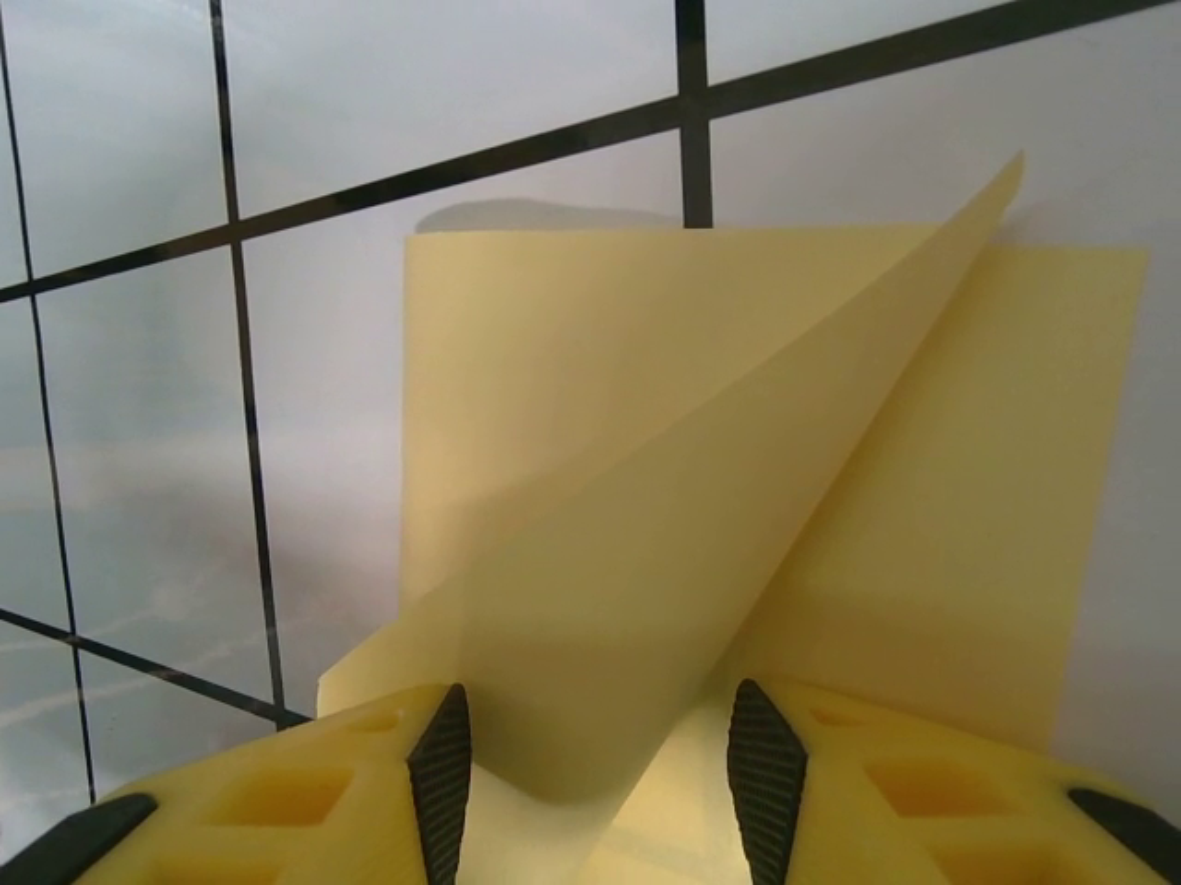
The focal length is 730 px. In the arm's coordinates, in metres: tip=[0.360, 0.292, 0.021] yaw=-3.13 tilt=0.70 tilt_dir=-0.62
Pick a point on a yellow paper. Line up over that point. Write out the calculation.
Yellow paper: pixel (613, 554)
Where the gripper would land: (616, 712)
Offset right in the picture ≈ 0.001 m
Offset up in the picture ≈ 0.021 m
Picture right, in the arm's axes = (cos(yaw), sin(yaw)) = (cos(-3.13), sin(-3.13)) = (-1.000, -0.012)
Picture up, in the arm's axes = (-sin(yaw), cos(yaw)) = (0.012, -1.000)
Move = offset right × picture right + offset up × picture up = 0.001 × (-1.000, -0.012) + 0.021 × (0.012, -1.000) = (-0.001, -0.021) m
Goal = tip + move = (0.360, 0.292) + (-0.001, -0.021) = (0.359, 0.271) m
Distance to move = √((-0.001)² + (-0.021)²) = 0.021 m
Lined up before the move (within 0.02 m)? 0.021 ≥ 0.02, so no
